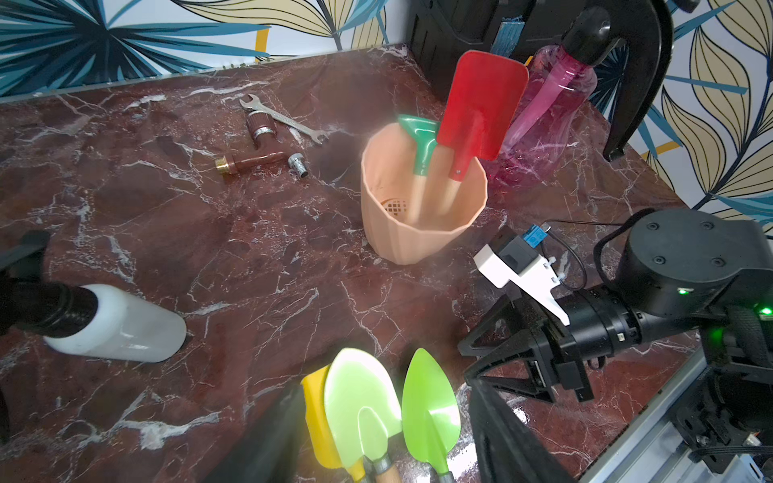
how should the end effector move to reach the brown tap fitting at x=272, y=151, relative to itself
Measure in mm. 160 millimetres to the left, then 20 millimetres up, then 332 millimetres forward.
In the wrist image, what vertical offset does the wrench at x=318, y=135 have from the end effector's pointing axis (mm)? 34 millimetres up.
Does the TCP fall short of the wrench at x=318, y=135 after 200 millimetres along its heading? True or false? True.
The wrench at x=318, y=135 sits on which side of the fingers, left or right? Left.
